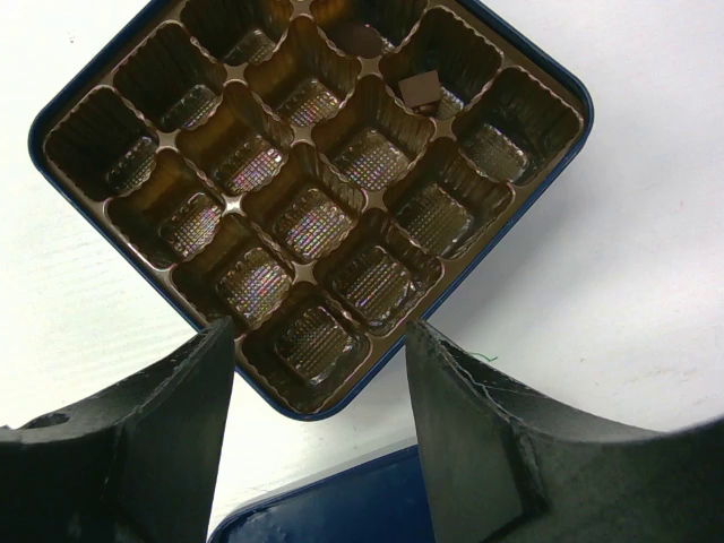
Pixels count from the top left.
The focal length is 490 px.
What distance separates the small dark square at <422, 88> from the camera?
0.235 m
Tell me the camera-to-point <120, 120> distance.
0.228 m
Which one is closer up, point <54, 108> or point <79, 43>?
point <54, 108>
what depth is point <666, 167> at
0.262 m
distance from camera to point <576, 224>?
0.257 m
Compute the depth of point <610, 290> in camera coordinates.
0.253 m
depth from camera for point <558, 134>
0.222 m
